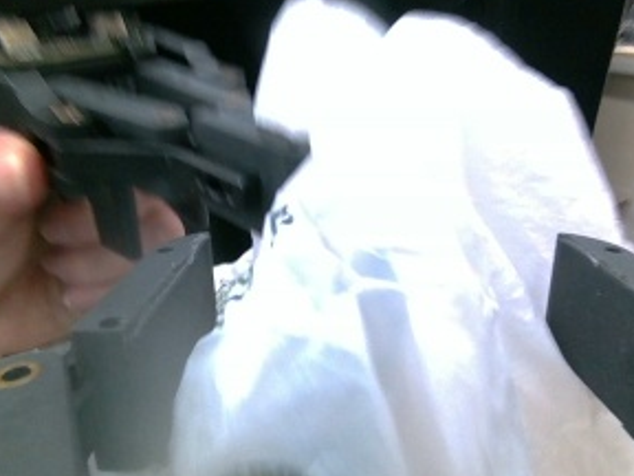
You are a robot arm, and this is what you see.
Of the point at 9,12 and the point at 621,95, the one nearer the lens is the point at 9,12.
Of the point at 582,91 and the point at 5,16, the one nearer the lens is the point at 5,16.
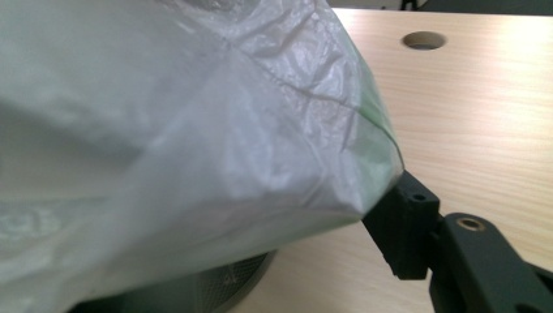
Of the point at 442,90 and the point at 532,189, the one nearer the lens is the point at 532,189.
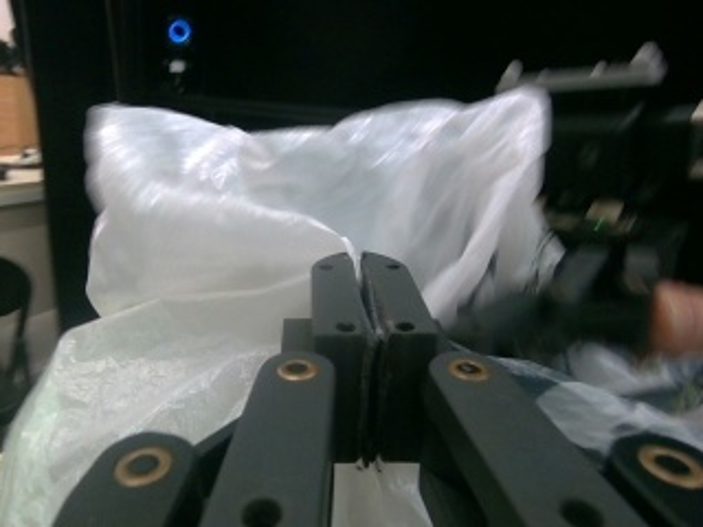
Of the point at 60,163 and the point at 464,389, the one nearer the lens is the point at 464,389.
